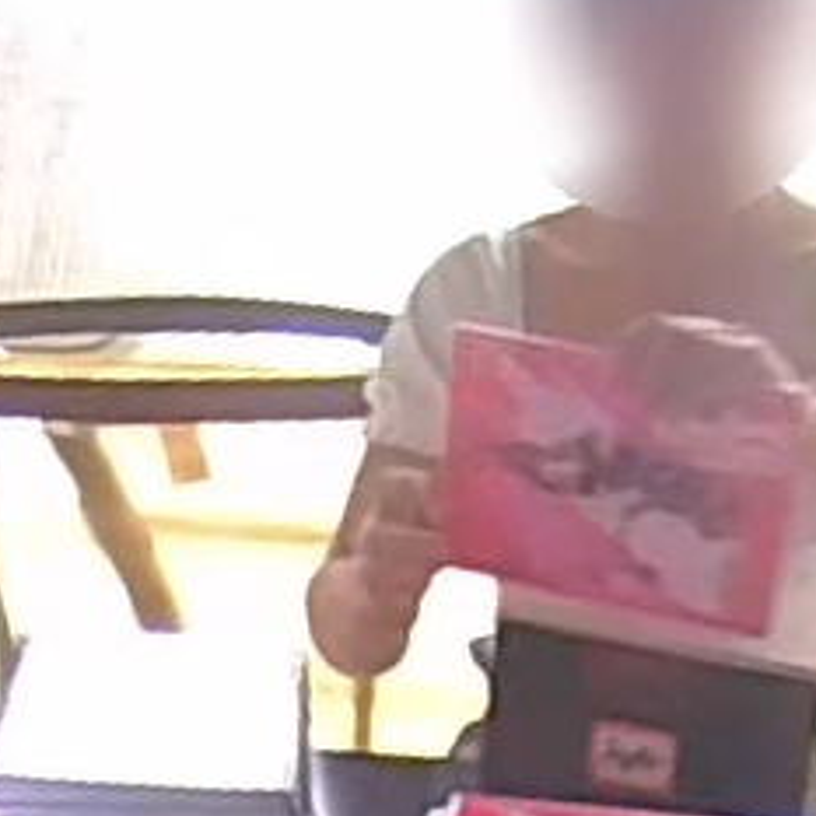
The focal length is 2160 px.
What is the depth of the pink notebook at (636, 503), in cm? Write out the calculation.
Edge pixels: (436, 457), (790, 524)
True size ≈ 19.9 cm
Size in pixels = sqrt((790 - 436)^2 + (524 - 457)^2) = 360 px
Depth = focal length * true size / size in pixels = 2160 * 19.9 / 360 = 119.4 cm
